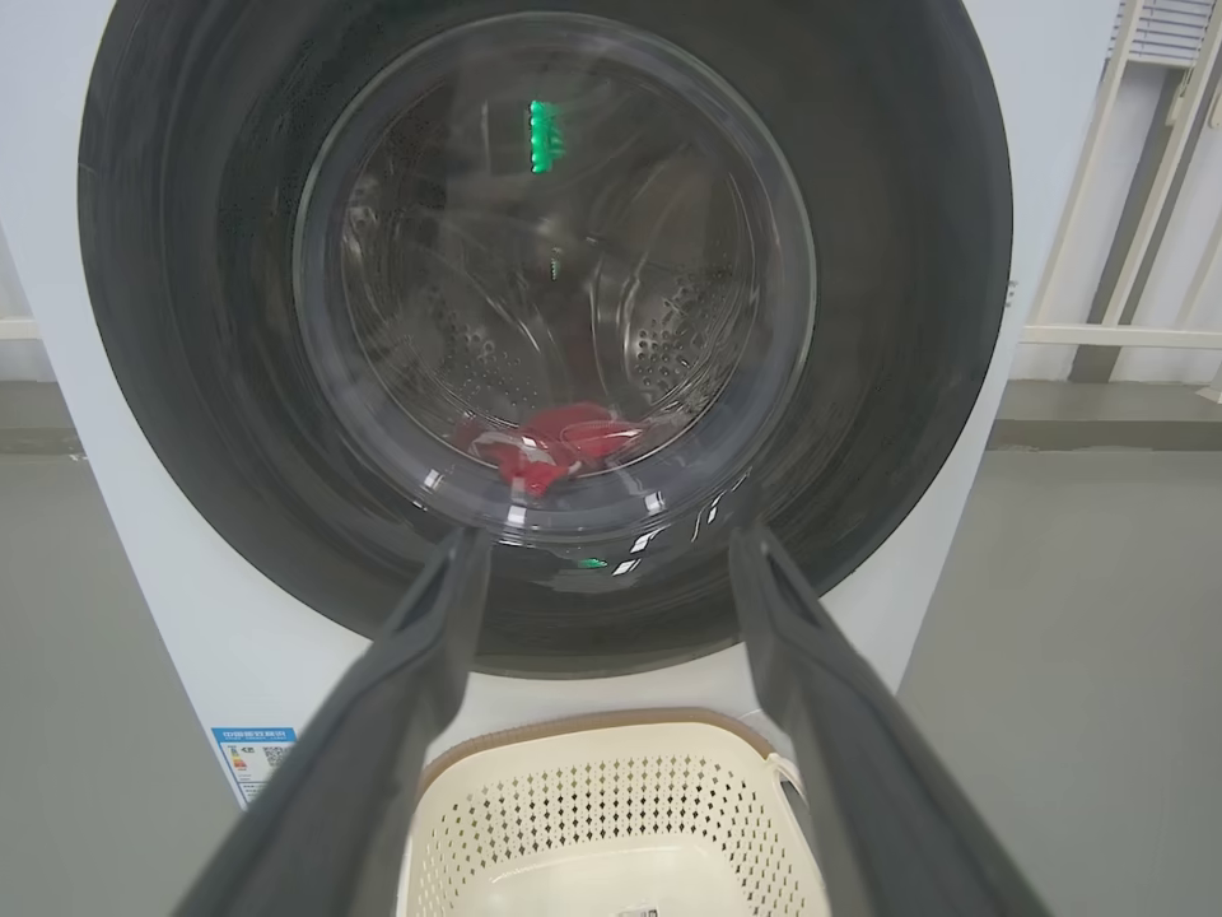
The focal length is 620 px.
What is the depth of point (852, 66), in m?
0.284
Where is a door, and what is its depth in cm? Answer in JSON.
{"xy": [176, 320], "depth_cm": 33.1}
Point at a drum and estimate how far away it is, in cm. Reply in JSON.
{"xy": [565, 324], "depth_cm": 44.2}
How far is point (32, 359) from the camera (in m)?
1.312
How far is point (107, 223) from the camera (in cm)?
29.7
